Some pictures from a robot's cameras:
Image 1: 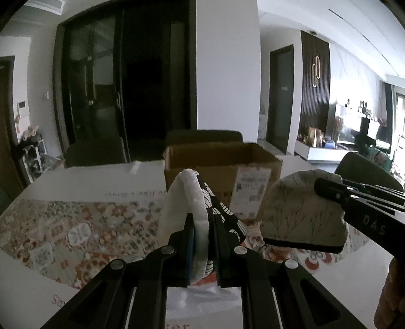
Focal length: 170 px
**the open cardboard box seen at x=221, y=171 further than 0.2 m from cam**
yep

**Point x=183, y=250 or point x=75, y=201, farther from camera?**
point x=75, y=201

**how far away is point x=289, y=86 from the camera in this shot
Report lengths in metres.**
2.556 m

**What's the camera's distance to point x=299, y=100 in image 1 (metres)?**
2.274 m

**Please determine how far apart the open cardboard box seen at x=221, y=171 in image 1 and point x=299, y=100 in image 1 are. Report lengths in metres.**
2.743 m

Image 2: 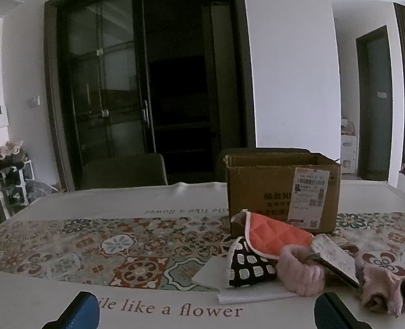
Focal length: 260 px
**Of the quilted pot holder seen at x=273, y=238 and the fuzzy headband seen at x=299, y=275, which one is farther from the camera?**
the quilted pot holder

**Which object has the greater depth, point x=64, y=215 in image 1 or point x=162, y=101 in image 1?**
point x=162, y=101 in image 1

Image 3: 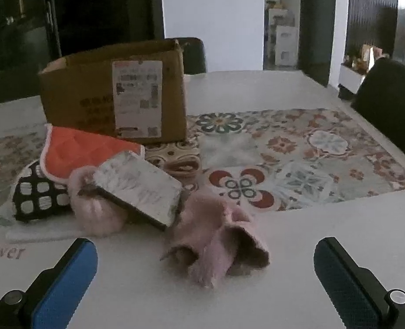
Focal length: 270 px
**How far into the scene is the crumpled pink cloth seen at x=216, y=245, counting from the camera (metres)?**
0.233 m

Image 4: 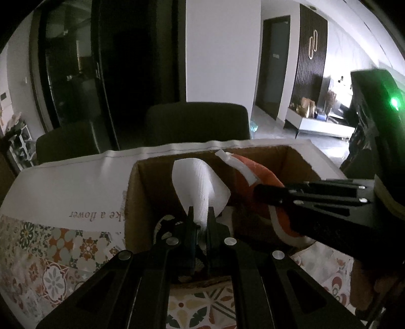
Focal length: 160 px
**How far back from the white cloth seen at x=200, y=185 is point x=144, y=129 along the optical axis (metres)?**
0.359 m

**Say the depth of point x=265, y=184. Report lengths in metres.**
0.143 m

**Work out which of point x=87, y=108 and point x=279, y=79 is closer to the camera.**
point x=87, y=108

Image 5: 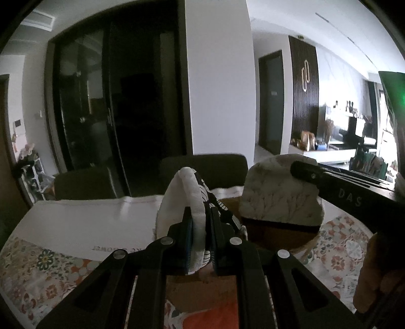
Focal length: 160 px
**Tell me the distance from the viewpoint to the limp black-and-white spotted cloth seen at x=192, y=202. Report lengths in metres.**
0.111 m

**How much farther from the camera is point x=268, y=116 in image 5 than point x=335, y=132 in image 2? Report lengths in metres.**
1.458 m

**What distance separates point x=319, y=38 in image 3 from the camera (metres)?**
2.949 m

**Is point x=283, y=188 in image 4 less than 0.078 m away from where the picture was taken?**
nope

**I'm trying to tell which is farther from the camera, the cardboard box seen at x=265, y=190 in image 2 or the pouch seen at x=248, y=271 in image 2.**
the cardboard box

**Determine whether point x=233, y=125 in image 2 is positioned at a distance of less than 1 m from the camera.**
nope

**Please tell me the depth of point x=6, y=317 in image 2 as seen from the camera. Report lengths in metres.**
0.301 m

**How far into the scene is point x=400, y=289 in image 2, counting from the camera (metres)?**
0.257 m

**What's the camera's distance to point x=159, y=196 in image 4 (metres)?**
0.227 m

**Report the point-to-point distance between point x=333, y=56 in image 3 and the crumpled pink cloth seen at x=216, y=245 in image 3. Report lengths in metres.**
2.964 m

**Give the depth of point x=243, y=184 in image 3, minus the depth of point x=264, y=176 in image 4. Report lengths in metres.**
0.215 m

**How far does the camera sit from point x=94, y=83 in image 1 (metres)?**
1.312 m

